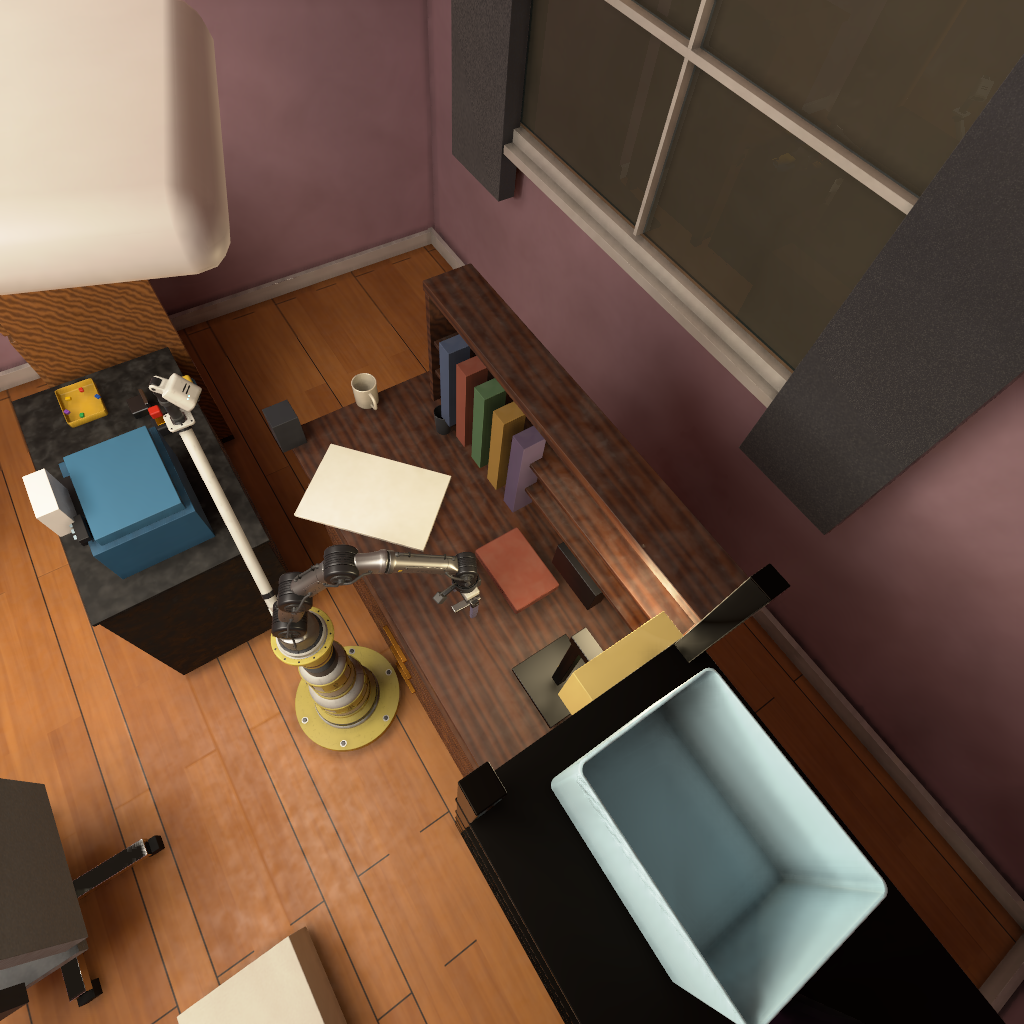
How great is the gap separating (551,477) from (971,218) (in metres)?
1.078

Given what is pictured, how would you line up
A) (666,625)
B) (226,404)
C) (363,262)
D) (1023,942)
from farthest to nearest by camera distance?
(363,262) → (226,404) → (1023,942) → (666,625)

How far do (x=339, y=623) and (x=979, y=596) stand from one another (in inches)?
93.30

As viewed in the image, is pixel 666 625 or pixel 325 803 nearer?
pixel 666 625

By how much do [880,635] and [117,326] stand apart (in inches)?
123.17

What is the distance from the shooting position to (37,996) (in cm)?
192.8

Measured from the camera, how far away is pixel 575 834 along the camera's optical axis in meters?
0.808

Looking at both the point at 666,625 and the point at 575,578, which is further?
the point at 575,578

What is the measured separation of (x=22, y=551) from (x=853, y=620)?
3.584 meters

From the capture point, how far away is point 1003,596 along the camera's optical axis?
5.814ft

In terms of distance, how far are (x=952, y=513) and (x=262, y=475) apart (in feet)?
9.321

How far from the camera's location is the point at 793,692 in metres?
2.634

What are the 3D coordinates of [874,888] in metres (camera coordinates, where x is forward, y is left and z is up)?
(0.627, -0.387, -0.402)

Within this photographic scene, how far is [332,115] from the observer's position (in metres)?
2.974

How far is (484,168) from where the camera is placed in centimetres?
277.1

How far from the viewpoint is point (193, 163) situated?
0.325 meters

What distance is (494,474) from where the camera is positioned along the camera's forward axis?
1.700m

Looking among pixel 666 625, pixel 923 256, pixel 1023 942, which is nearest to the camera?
pixel 666 625

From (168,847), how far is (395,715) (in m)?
0.912

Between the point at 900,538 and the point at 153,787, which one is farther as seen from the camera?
the point at 153,787

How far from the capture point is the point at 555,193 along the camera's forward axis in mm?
2437

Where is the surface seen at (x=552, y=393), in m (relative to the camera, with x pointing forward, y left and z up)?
(1.394, -0.096, 0.281)

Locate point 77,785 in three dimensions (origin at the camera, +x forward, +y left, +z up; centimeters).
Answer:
(222.7, 164.6, -103.6)
